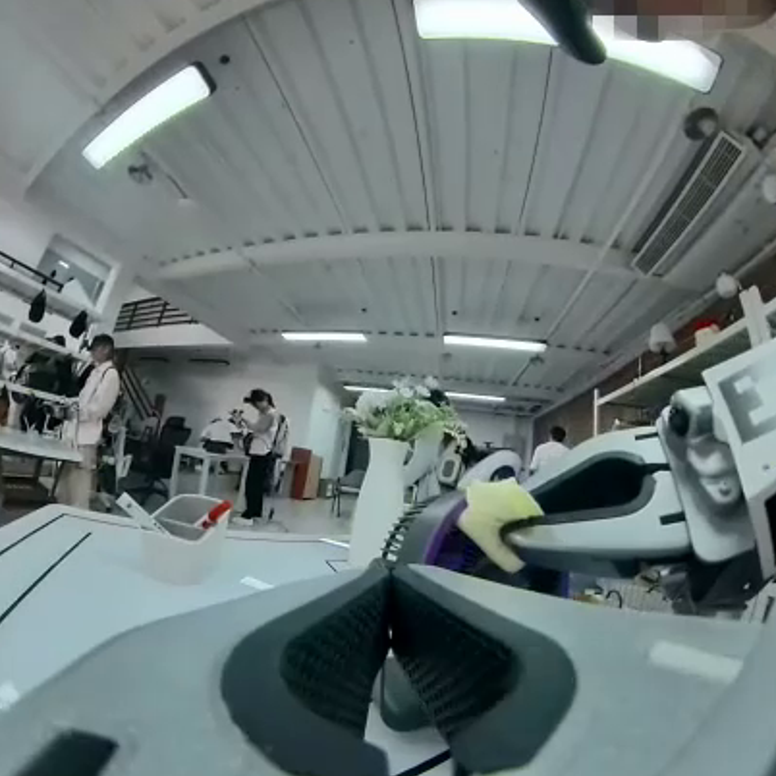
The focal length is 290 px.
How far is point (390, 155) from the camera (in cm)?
154.8
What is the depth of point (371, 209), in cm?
206.4
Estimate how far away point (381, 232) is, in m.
2.298
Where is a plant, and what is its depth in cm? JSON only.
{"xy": [412, 408], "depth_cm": 52.5}
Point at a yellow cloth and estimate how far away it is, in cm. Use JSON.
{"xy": [493, 504], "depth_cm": 16.9}
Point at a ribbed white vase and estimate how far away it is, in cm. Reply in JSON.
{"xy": [381, 497], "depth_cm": 50.8}
